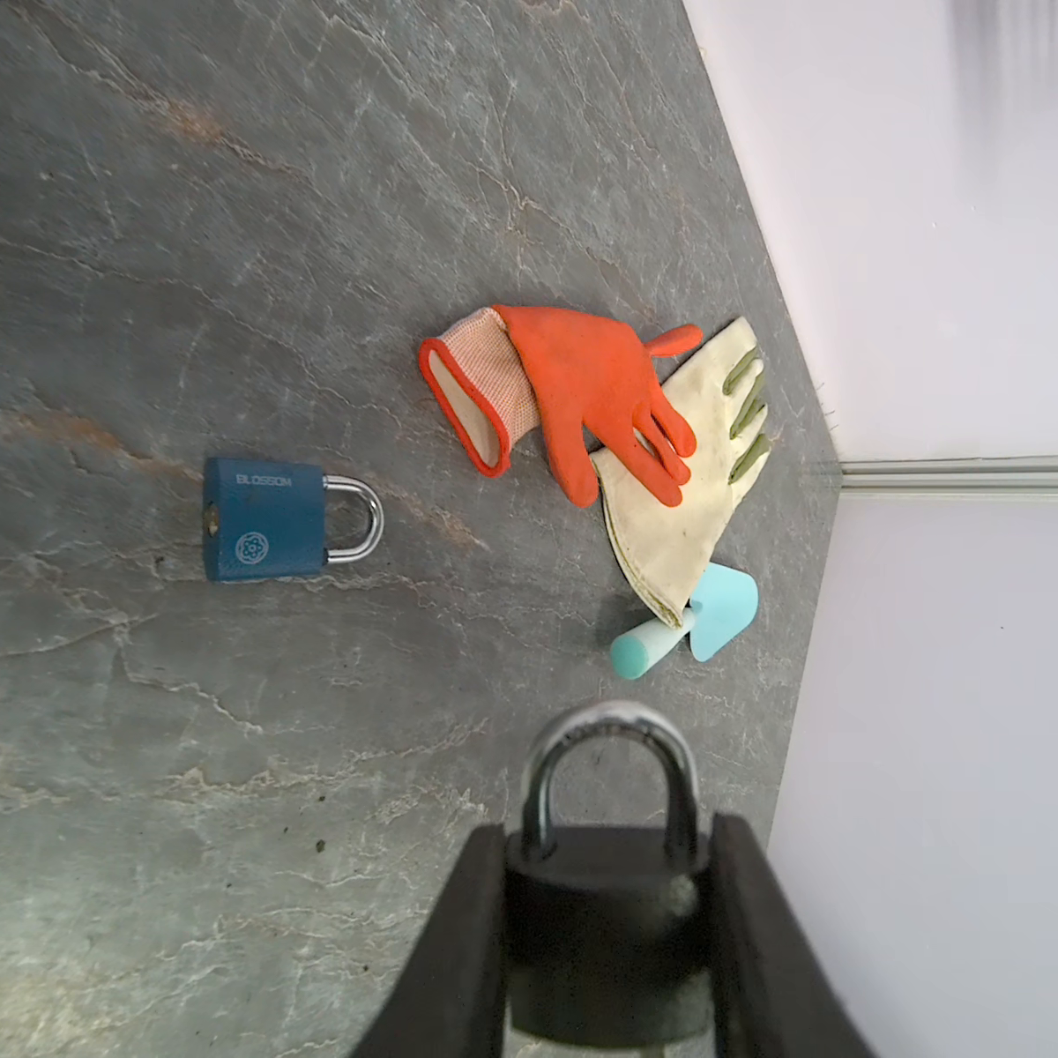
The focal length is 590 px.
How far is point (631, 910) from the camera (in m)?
0.080
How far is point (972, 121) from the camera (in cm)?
46.8
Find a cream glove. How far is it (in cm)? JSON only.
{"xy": [664, 541], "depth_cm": 41.9}
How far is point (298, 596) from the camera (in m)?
0.223
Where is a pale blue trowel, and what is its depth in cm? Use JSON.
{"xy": [722, 607], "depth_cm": 47.7}
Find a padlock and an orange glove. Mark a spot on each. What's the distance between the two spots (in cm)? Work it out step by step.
Padlock: at (264, 501), depth ≈ 19.8 cm
Orange glove: at (587, 365), depth ≈ 31.0 cm
Gap in the image plane ≈ 12.8 cm
Depth gap = 31.0 - 19.8 = 11.2 cm
Total distance = √(gap in the image plane² + depth gap²) = √(12.8² + 11.2²) = 17.0 cm
